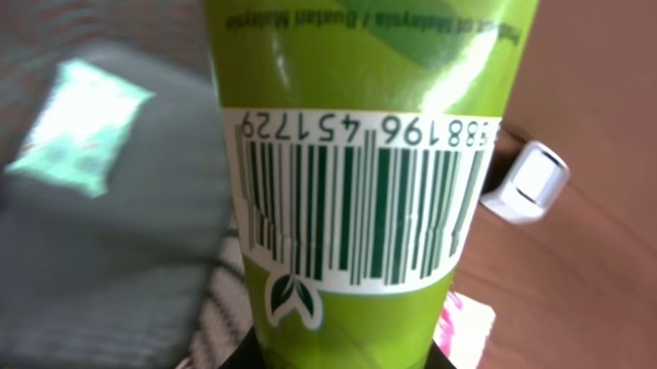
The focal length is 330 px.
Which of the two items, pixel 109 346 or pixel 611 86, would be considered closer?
pixel 109 346

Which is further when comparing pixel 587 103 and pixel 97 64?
pixel 587 103

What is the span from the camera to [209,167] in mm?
419

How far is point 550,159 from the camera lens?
1.863ft

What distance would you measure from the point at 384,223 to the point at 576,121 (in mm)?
675

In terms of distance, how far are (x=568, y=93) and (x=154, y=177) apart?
0.626 m

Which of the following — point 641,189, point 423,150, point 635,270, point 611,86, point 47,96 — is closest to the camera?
point 423,150

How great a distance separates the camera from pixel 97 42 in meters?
0.379

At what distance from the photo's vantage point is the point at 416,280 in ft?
0.200

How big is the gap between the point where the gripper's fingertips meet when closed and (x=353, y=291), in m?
0.040

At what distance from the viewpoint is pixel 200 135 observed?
42.0cm

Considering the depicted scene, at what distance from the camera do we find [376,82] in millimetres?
52

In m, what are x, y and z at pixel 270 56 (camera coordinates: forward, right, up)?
(0.054, -0.010, 0.021)

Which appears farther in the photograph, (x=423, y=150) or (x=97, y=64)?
(x=97, y=64)

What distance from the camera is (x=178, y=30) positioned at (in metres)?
0.397

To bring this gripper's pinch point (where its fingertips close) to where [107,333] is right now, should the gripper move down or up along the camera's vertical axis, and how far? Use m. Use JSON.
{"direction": "down", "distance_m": 0.128}

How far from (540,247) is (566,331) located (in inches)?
6.83

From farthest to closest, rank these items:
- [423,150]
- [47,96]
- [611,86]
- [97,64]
[611,86] > [97,64] > [47,96] > [423,150]

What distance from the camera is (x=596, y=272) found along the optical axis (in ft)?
2.324

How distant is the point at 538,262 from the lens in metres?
0.649

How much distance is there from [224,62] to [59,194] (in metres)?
0.406

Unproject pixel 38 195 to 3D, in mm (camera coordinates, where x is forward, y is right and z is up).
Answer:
(350, -310, -10)

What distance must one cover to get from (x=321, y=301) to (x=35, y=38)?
420 millimetres

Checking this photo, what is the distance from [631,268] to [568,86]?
520 mm

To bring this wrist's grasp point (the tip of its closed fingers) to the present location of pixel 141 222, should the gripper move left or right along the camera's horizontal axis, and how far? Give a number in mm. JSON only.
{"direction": "left", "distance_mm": 219}

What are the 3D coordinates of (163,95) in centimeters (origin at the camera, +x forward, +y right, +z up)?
(41.0, -20.6, 11.1)

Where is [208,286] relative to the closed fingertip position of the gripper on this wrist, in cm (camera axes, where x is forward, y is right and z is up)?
(30.3, -14.4, -8.8)
